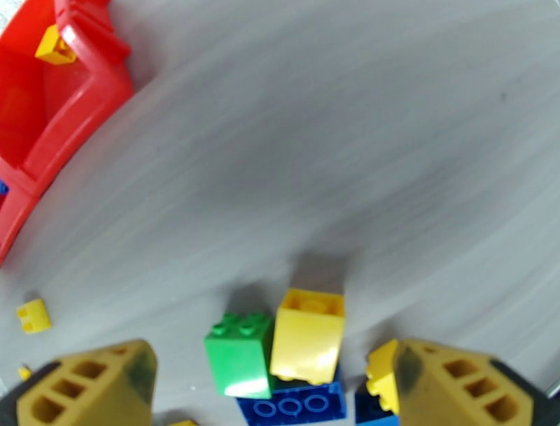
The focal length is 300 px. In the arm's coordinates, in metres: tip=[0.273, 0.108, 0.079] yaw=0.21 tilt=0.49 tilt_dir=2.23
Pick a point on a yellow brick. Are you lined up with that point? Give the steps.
Yellow brick: pixel (310, 317)
Where the gripper would land: (302, 318)
Gap right in the image ≈ 0.003 m
Gap up in the image ≈ 0.001 m
Image right, in the arm's axes = (cos(yaw), sin(yaw)) = (cos(0.21), sin(0.21)) = (0.978, 0.208)
Image up, in the arm's axes = (-sin(yaw), cos(yaw)) = (-0.208, 0.978)
Move = gap right × image right + gap up × image up = 0.003 × (0.978, 0.208) + 0.001 × (-0.208, 0.978) = (0.003, 0.002) m
Goal = tip + move = (0.273, 0.108) + (0.003, 0.002) = (0.276, 0.110) m
Length of the move = √(0.003² + 0.002²) = 0.004 m
Lined up (within 0.02 m)? 0.004 < 0.02, so yes
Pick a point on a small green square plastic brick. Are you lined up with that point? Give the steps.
Small green square plastic brick: pixel (238, 343)
Where the gripper would land: (302, 318)
Gap right in the image ≈ -0.032 m
Gap up in the image ≈ -0.018 m
Image right, in the arm's axes = (cos(yaw), sin(yaw)) = (cos(0.21), sin(0.21)) = (0.978, 0.208)
Image up, in the arm's axes = (-sin(yaw), cos(yaw)) = (-0.208, 0.978)
Move = gap right × image right + gap up × image up = -0.032 × (0.978, 0.208) + (-0.018) × (-0.208, 0.978) = (-0.028, -0.024) m
Goal = tip + move = (0.273, 0.108) + (-0.028, -0.024) = (0.245, 0.084) m
Length of the move = √((-0.028)² + (-0.024)²) = 0.037 m
Lined up (within 0.02 m)? 0.037 ≥ 0.02, so no
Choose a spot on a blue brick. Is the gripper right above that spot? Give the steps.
Blue brick: pixel (298, 403)
Where the gripper would land: (302, 318)
Gap right in the image ≈ -0.003 m
Gap up in the image ≈ -0.062 m
Image right, in the arm's axes = (cos(yaw), sin(yaw)) = (cos(0.21), sin(0.21)) = (0.978, 0.208)
Image up, in the arm's axes = (-sin(yaw), cos(yaw)) = (-0.208, 0.978)
Move = gap right × image right + gap up × image up = -0.003 × (0.978, 0.208) + (-0.062) × (-0.208, 0.978) = (0.010, -0.061) m
Goal = tip + move = (0.273, 0.108) + (0.010, -0.061) = (0.283, 0.047) m
Length of the move = √(0.010² + (-0.061)²) = 0.062 m
Lined up (within 0.02 m)? 0.062 ≥ 0.02, so no
